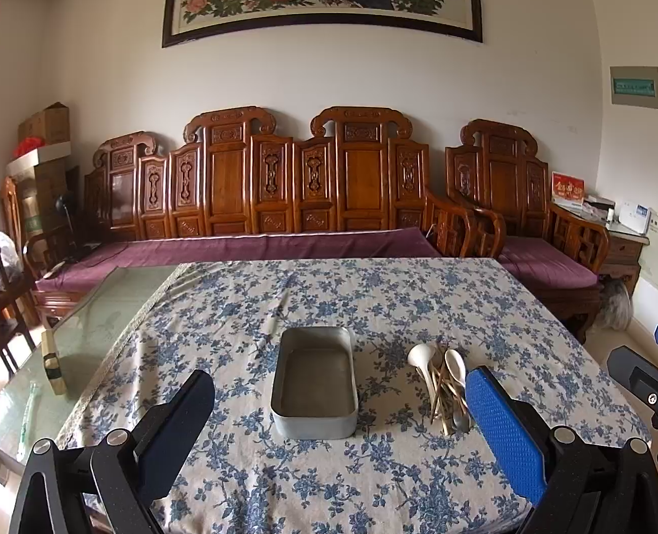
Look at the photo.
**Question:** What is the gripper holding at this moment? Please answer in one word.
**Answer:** Nothing

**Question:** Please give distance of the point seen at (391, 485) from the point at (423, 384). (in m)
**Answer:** 0.20m

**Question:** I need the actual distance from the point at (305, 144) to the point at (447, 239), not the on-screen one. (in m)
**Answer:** 0.85m

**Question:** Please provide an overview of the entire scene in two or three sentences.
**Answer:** The scene is an indoor room in which a table, partly covered by a white cloth with a blue floral pattern, stands before carved wooden seating with purple cushions. A rectangular grey metal container and several utensils rest on the cloth, while black gripper parts, one with a blue pad, extend into the foreground. A framed picture hangs on the pale wall, cardboard boxes are stacked on the left, and a small side table holding various items stands on the right.

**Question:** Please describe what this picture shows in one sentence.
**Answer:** The picture shows a metal tray and a group of spoon-like utensils on a table with a blue floral cloth, with robotic gripper parts in the foreground and carved wooden seating behind.

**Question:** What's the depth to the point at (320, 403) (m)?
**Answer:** 0.46m

